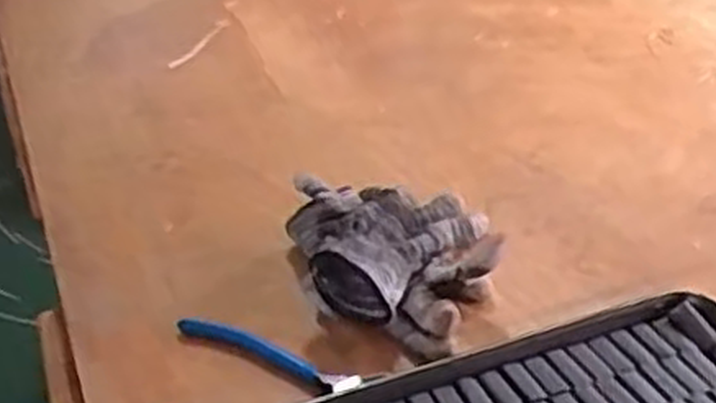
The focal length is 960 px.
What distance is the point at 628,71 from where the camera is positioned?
3.120ft

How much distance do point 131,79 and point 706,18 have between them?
0.63m

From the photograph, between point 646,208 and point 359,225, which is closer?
point 359,225

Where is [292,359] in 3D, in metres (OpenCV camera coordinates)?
(-0.041, 0.099, 0.600)

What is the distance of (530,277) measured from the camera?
675mm

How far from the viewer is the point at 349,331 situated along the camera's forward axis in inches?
24.24

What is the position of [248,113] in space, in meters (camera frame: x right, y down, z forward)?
(-0.104, -0.083, 0.911)

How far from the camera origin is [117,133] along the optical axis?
831mm

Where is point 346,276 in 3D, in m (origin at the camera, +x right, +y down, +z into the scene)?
(-0.007, 0.047, 0.610)

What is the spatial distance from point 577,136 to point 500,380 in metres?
0.34

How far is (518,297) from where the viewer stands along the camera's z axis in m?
0.66

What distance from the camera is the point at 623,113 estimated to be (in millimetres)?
877

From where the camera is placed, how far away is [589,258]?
2.322 ft

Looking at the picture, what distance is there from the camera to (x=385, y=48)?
1009 mm

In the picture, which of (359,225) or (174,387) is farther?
(359,225)

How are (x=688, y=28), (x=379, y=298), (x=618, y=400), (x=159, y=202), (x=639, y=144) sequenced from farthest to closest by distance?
(x=688, y=28) → (x=639, y=144) → (x=159, y=202) → (x=379, y=298) → (x=618, y=400)

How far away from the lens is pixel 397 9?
1102mm

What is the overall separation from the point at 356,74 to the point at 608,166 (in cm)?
27.9

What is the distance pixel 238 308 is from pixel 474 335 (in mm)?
158

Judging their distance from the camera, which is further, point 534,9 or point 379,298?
point 534,9

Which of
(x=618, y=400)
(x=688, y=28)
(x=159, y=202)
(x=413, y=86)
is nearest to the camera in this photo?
(x=618, y=400)

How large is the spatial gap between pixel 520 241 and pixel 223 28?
19.21 inches

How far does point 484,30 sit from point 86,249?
0.53m
